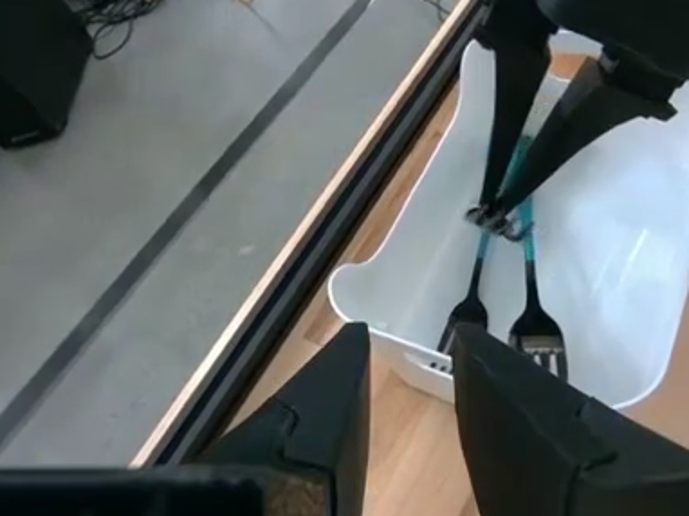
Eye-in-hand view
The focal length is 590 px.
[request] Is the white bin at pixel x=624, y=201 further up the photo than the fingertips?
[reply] Yes
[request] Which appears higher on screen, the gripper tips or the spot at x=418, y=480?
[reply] The gripper tips
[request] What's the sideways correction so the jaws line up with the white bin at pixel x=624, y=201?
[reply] 0.140m right
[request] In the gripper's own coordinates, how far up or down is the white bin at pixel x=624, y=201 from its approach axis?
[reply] 0.034m down
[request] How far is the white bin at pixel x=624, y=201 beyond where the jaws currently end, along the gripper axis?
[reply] Approximately 0.222m
